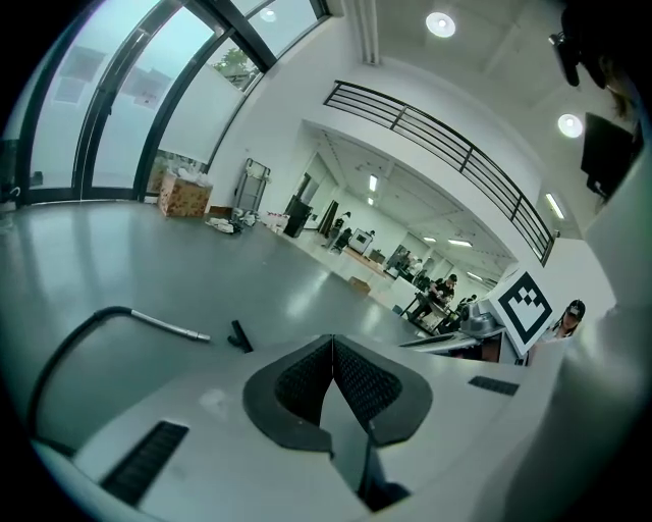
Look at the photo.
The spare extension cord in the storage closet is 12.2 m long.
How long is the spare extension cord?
12.2 m

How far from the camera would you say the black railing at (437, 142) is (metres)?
2.1 m

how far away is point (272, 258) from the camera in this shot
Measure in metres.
2.0 m

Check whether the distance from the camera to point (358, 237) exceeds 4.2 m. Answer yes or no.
No

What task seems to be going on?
Unclear; the gripper isn't holding anything

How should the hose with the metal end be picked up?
Grip it firmly by the metal end

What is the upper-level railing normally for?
It keeps people from falling off the upper level.

